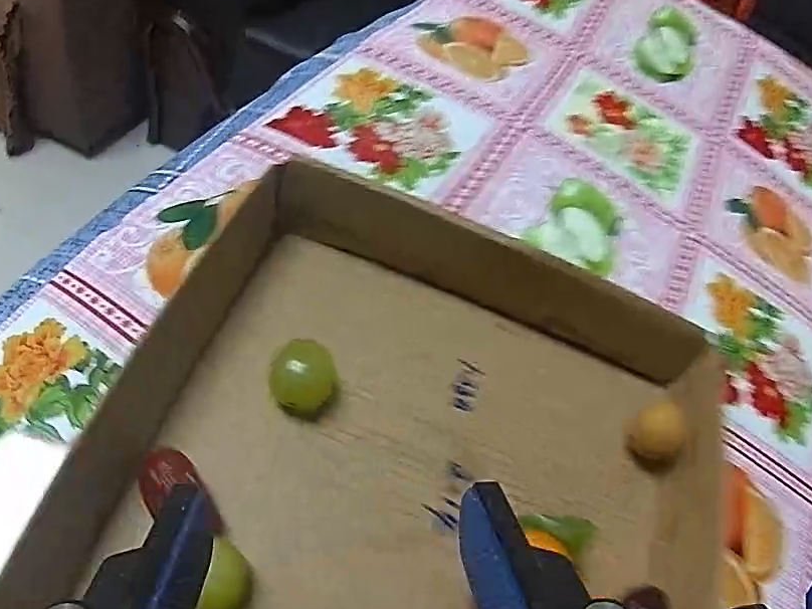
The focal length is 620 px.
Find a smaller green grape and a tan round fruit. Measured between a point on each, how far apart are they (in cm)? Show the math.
Smaller green grape: at (300, 370), depth ~ 21.2 cm
Tan round fruit: at (657, 429), depth ~ 22.1 cm
Difference in the image plane ~ 14.2 cm
Depth difference = 22.1 - 21.2 = 0.9 cm
Total distance = sqrt(difference in the image plane**2 + depth difference**2) = sqrt(14.2**2 + 0.9**2) = 14.2 cm
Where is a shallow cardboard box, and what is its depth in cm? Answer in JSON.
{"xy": [484, 361], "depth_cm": 24.7}
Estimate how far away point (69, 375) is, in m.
0.22
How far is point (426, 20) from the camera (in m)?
0.40
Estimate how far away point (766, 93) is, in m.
0.38
